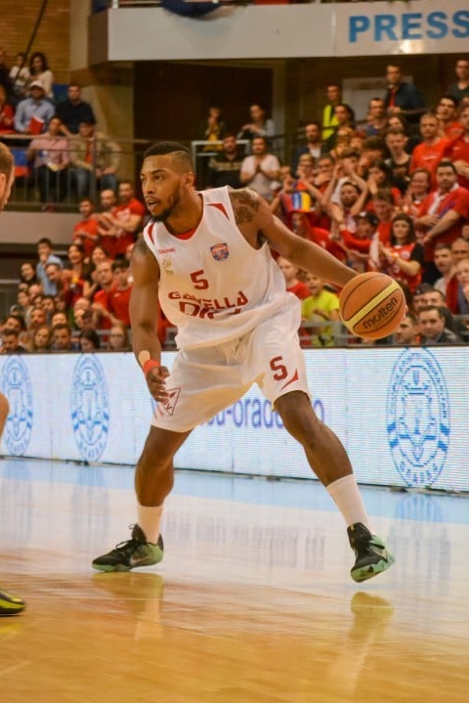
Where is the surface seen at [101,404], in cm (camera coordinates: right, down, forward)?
(-154, 61, 1747)

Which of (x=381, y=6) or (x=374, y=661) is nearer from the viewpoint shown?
(x=374, y=661)

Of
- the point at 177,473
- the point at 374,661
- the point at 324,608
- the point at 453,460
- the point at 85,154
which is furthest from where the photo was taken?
the point at 85,154

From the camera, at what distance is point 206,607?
638 cm

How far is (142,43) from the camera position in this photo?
84.3 feet

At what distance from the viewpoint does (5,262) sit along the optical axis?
27.6 meters

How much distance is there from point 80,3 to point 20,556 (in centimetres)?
2231

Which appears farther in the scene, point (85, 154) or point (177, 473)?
point (85, 154)

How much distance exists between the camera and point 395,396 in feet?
43.4

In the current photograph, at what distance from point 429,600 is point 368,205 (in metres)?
11.5

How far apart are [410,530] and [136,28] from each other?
17516 millimetres

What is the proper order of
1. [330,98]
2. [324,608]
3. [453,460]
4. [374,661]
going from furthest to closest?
[330,98] → [453,460] → [324,608] → [374,661]

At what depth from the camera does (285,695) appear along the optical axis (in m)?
4.48

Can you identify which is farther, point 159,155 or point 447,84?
point 447,84

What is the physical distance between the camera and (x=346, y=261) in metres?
17.3

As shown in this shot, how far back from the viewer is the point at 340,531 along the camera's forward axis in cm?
973

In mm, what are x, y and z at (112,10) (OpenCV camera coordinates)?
(-2072, -5807, 25890)

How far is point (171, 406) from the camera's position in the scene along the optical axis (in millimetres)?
7425

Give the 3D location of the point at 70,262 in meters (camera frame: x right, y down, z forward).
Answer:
(-2.40, -1.30, 22.23)

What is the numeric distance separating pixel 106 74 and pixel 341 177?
37.4ft

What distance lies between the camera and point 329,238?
1744cm

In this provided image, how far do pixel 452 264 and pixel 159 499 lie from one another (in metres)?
7.90

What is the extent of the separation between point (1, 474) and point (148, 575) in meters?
8.67
